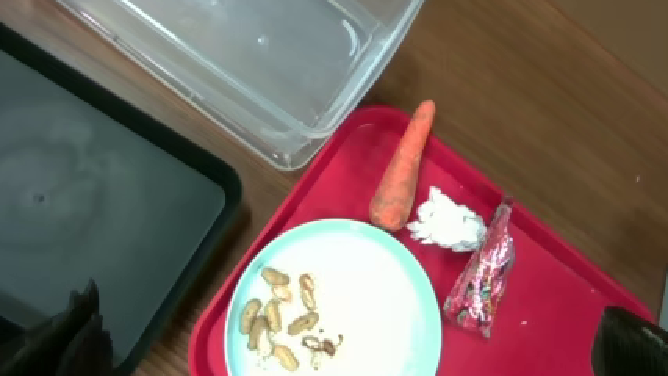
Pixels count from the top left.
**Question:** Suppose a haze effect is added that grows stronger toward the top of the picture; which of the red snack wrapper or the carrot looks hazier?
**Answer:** the carrot

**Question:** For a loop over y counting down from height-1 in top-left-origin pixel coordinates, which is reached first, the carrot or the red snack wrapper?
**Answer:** the red snack wrapper

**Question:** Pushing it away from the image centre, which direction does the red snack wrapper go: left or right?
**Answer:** right

